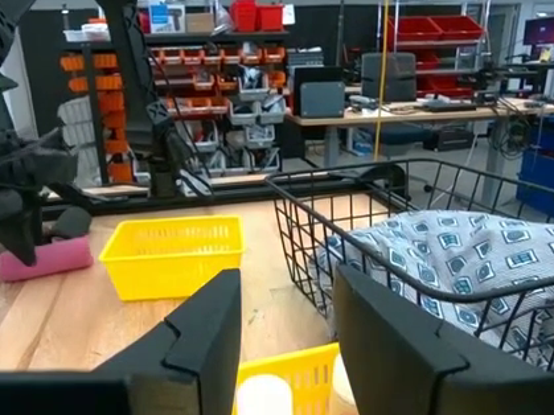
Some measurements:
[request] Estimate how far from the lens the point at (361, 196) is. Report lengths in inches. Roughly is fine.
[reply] The camera is 31 inches from the point at (361, 196).
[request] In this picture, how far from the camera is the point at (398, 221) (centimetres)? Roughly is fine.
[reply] Looks like 45 centimetres.
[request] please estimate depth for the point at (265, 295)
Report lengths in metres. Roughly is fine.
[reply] The point at (265, 295) sits about 0.46 metres away.
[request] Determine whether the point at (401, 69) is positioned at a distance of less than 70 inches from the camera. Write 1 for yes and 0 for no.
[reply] 0
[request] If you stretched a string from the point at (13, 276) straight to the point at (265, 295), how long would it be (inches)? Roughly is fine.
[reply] Somewhere around 12 inches.
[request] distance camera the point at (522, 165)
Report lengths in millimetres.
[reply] Somewhere near 3101 millimetres.
